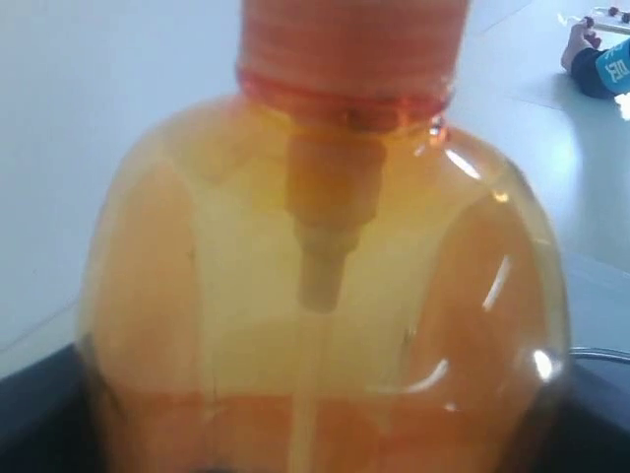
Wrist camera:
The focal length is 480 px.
distance point (64, 183) and point (526, 96)
[A] 432 mm
[B] 1219 mm
[C] 725 mm
Answer: C
Point (539, 101) or point (33, 224): which one is farther away from the camera?
[A] point (539, 101)
[B] point (33, 224)
Answer: A
need distance point (539, 101) to point (489, 25)
[A] 146 mm
[B] 366 mm
[C] 581 mm
[D] 231 mm
Answer: B
